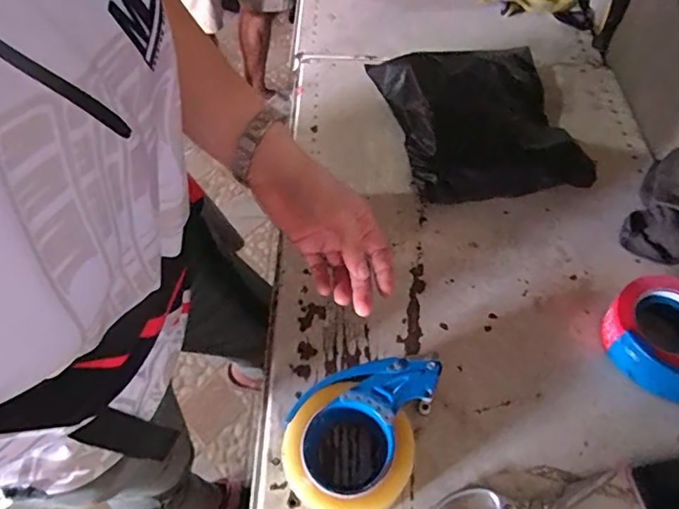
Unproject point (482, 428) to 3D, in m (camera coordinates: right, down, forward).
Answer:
(0.146, 0.177, 0.517)

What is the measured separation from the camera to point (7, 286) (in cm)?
20.5

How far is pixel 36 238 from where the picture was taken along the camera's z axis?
216 mm

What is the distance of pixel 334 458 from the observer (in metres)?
0.508

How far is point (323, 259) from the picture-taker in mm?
464

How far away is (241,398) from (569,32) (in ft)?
3.581

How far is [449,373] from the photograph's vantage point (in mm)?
551

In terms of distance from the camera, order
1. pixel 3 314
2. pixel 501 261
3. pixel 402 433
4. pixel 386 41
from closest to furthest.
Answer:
pixel 3 314 → pixel 402 433 → pixel 501 261 → pixel 386 41

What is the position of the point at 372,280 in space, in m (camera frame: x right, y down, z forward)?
(0.028, 0.022, 0.437)

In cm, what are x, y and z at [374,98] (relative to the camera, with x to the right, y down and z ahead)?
(5.5, -24.0, 79.5)

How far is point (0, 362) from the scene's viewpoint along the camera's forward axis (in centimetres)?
21.6

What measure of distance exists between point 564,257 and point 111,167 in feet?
1.817

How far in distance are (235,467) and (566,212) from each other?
97.1 centimetres

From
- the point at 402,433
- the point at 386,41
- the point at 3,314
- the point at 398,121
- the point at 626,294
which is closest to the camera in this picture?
the point at 3,314

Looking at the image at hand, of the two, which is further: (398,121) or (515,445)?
(398,121)

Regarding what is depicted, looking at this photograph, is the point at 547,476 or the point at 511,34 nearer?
the point at 547,476

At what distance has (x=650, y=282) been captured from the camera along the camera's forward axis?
54.9 cm

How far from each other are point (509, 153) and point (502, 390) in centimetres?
30.7

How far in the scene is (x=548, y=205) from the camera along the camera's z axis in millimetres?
689

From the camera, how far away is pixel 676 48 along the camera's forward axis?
722mm

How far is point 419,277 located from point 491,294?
88 millimetres

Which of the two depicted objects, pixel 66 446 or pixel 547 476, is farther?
pixel 547 476

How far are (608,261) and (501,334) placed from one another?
182mm
